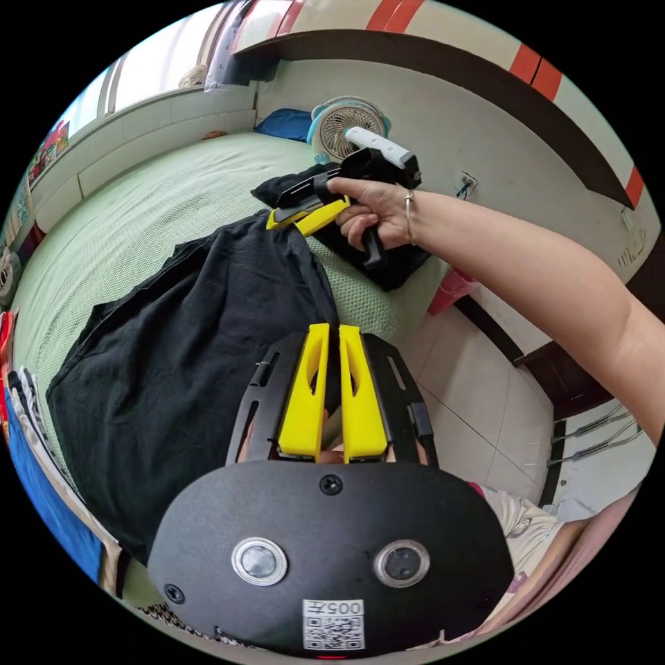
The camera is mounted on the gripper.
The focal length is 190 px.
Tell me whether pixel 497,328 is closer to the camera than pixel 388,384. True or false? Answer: false
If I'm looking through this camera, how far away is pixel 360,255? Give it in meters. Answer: Looking through the camera, pixel 360,255 is about 0.289m away.
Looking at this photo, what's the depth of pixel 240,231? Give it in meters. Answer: In camera coordinates, pixel 240,231 has a depth of 0.255m.
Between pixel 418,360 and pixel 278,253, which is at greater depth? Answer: Between pixel 418,360 and pixel 278,253, the object deeper in the scene is pixel 418,360.
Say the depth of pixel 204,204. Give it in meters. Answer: The depth of pixel 204,204 is 0.311m.
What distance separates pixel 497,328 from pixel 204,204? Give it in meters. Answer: Measured in 3D, the distance from pixel 497,328 to pixel 204,204 is 1.467m.
